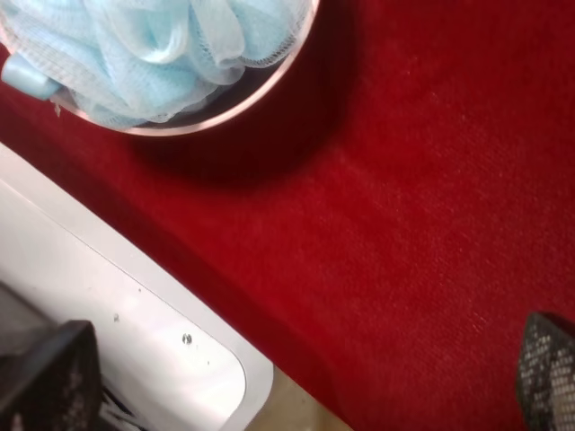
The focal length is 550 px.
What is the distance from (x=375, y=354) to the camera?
0.34m

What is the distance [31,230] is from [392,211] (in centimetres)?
32.7

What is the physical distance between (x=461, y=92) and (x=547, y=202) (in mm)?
79

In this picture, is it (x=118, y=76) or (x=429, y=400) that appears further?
(x=429, y=400)

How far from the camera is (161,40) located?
20.7cm

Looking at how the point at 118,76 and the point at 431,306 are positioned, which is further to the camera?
the point at 431,306

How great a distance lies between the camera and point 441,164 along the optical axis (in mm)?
313

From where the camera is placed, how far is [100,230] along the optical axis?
47.8 cm

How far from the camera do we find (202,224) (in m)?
0.33

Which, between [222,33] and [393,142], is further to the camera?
[393,142]

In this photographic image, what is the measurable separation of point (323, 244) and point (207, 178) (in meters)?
0.08

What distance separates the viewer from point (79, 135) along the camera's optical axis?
32.4cm

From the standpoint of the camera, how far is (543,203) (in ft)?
1.03

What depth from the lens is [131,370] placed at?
20.01 inches

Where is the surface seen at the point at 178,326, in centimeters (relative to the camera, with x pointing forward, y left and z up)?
(49.2, 10.0, -9.9)

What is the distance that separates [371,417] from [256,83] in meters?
0.22

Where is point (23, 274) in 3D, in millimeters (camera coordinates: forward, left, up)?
(493, 237, -52)

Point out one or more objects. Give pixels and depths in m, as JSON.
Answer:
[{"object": "pouf", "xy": [154, 46], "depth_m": 0.207}]
